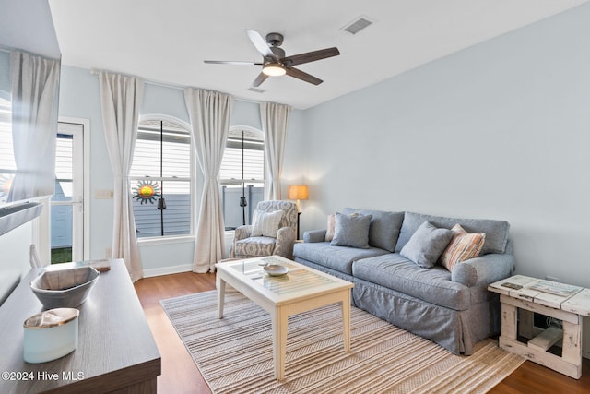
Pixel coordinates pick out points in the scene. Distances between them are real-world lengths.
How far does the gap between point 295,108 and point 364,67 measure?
205 centimetres

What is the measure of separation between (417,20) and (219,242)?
3685 mm

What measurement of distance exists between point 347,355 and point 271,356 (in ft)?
1.81

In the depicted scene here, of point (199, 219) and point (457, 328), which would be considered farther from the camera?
point (199, 219)

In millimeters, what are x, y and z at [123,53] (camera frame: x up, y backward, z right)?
(1560, -3262, -1855)

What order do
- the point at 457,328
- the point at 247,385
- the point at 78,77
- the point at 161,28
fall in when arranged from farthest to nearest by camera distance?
1. the point at 78,77
2. the point at 161,28
3. the point at 457,328
4. the point at 247,385

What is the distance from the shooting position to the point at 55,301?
1081 mm

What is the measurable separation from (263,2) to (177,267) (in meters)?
3.59

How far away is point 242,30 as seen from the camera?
279 cm

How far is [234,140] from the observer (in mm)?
5082

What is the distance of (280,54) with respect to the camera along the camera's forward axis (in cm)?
287

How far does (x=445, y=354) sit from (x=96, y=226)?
409 centimetres

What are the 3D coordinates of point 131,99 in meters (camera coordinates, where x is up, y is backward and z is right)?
(1.27, -3.92, -2.13)

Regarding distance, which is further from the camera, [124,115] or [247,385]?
[124,115]

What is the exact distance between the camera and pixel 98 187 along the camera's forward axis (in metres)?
3.86

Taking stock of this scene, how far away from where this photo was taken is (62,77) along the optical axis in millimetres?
3596

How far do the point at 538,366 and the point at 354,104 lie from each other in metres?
3.61

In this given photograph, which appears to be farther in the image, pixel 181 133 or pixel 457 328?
pixel 181 133

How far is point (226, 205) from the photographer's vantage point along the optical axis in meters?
5.15

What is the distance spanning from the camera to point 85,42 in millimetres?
3035

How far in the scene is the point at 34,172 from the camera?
4.30ft

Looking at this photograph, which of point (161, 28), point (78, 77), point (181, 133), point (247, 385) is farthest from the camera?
point (181, 133)

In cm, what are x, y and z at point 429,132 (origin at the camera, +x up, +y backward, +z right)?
(76, -353, 157)
